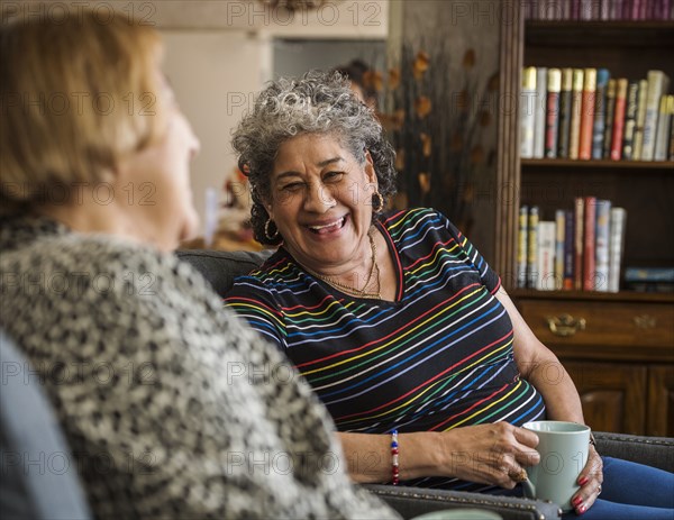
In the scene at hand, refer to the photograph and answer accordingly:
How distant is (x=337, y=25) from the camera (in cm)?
458

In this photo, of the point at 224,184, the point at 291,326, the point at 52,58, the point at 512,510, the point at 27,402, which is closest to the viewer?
the point at 27,402

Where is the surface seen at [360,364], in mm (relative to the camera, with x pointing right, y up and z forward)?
(41, -184, 1609)

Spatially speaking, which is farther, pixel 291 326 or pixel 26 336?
pixel 291 326

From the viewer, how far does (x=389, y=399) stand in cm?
160

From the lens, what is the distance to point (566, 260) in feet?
9.66

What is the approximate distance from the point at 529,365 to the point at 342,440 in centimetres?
54

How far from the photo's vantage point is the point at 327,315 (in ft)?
5.50

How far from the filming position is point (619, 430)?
2.88 metres

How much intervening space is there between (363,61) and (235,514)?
3.77m

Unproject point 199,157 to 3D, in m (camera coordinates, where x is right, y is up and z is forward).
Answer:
(-0.74, 0.55, 4.90)

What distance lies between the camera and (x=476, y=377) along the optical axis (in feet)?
5.55

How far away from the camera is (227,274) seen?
1800 mm

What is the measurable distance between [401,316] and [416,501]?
1.44ft

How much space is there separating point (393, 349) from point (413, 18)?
2.11 m

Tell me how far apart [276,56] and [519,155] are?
2216mm

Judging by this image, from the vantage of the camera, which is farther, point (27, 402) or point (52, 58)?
point (52, 58)

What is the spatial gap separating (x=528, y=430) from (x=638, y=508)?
0.74 ft

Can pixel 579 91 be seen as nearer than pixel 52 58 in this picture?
No

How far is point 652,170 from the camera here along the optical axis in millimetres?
3105

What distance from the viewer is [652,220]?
3.18m

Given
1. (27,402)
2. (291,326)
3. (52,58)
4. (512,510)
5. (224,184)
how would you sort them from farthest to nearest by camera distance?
1. (224,184)
2. (291,326)
3. (512,510)
4. (52,58)
5. (27,402)

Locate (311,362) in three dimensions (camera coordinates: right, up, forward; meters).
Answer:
(-0.04, -0.18, 1.60)
